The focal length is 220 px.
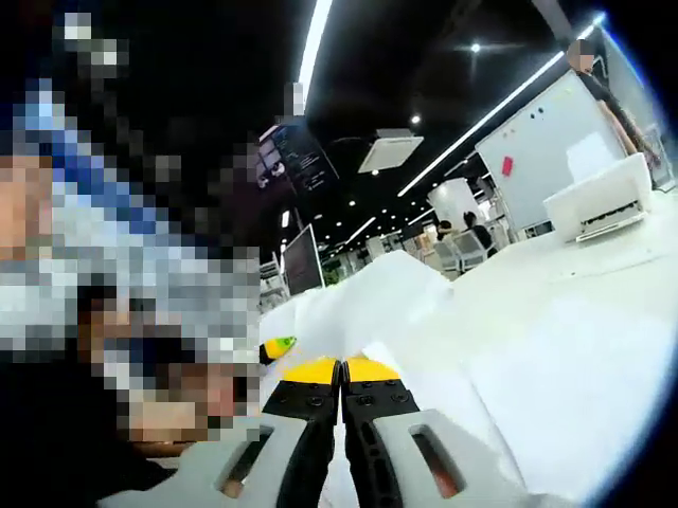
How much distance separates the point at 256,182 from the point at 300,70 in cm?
129.8

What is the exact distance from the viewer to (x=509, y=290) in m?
0.385

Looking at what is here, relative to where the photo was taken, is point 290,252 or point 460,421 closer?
point 460,421

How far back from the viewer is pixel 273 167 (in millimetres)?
825

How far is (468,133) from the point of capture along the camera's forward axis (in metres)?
3.258

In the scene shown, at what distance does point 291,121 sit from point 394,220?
439.3 cm

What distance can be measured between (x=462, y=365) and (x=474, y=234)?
8.832 feet

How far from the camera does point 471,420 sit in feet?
0.428

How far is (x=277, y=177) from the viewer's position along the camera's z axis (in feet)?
2.735

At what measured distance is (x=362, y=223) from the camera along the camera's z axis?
479.9 centimetres

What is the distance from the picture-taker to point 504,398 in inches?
5.18

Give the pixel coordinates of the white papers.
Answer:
(381,318)

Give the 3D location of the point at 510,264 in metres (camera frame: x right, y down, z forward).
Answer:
(0.565, 0.023, 0.582)

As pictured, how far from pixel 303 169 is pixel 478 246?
246.2cm

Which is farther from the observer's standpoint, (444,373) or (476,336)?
(476,336)

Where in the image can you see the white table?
(572, 349)

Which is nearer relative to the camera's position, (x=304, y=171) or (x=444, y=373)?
(x=444, y=373)

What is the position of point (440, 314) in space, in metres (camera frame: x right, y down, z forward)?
(0.237, 0.137, 0.478)

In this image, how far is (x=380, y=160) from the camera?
330.0cm
